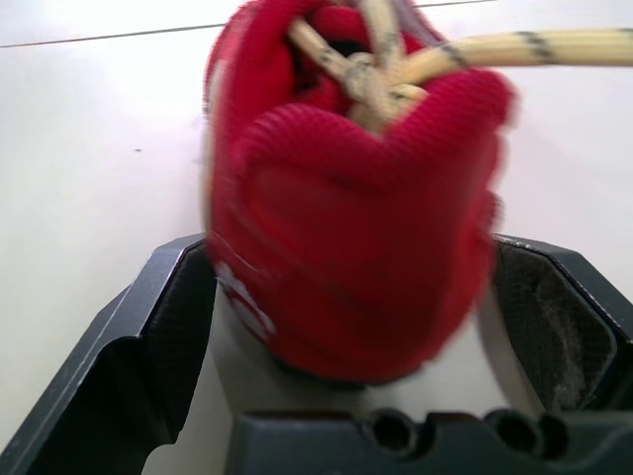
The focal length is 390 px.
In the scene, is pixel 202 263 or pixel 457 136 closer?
pixel 457 136

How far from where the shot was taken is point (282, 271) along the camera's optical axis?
0.066m

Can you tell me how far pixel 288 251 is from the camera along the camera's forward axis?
6.4 centimetres

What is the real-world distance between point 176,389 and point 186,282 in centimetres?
2.0

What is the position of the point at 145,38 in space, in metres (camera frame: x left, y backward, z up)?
(0.078, -0.175, 0.091)

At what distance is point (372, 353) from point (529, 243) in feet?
0.136

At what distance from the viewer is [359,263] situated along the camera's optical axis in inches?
2.41

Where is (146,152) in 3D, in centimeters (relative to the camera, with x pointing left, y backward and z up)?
(5.9, -13.4, 2.9)

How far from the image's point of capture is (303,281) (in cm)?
6.6

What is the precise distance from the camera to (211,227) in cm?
7.3

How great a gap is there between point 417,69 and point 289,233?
34 millimetres

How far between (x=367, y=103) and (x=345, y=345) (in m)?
0.043

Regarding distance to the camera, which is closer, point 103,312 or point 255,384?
point 103,312

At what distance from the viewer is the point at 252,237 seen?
66 millimetres

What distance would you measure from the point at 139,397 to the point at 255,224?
0.035 meters

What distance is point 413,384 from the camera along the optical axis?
91 mm

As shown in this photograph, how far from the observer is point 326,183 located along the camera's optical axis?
0.185 feet

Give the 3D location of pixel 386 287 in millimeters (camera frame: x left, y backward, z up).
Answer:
(-11, -62, -8)

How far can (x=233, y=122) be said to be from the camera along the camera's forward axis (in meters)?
0.067

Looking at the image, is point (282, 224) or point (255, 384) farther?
point (255, 384)
